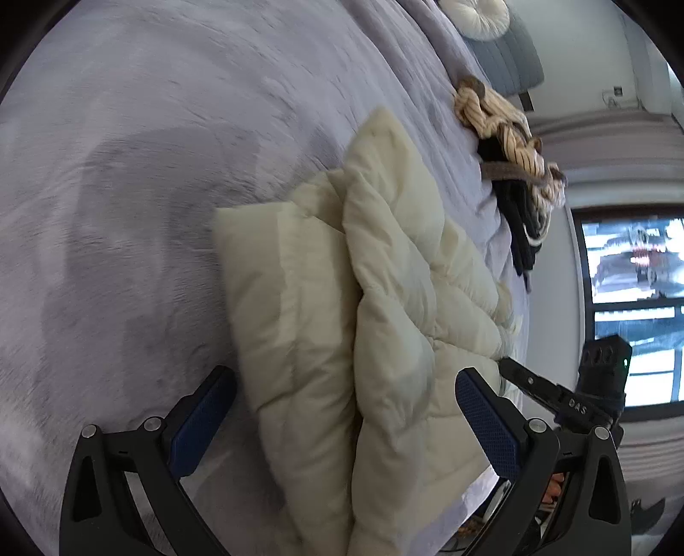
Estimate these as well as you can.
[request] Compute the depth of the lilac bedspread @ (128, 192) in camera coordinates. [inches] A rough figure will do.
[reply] 3
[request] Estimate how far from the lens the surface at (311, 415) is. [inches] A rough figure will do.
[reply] 4
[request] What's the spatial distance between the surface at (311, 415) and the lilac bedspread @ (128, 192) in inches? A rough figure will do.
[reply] 5
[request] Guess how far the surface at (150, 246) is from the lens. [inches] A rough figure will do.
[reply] 4
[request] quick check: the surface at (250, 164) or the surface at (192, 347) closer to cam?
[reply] surface at (192, 347)
